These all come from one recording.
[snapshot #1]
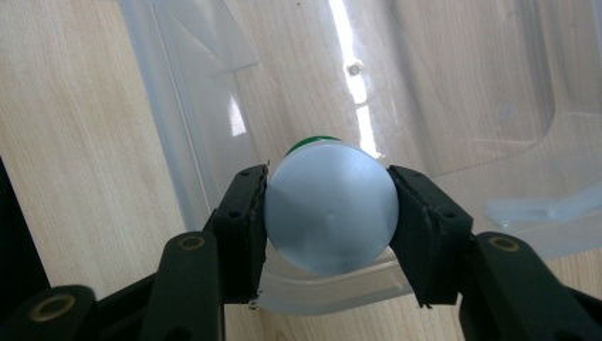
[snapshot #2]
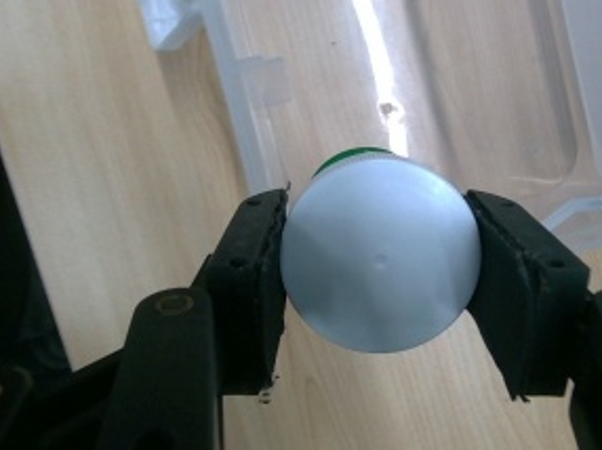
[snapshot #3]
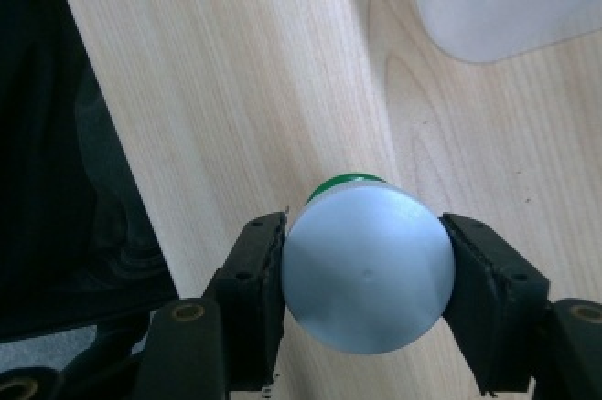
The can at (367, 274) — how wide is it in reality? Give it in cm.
3.8
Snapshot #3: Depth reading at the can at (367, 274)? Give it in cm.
8.5
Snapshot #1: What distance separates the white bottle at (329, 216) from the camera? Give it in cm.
8.5
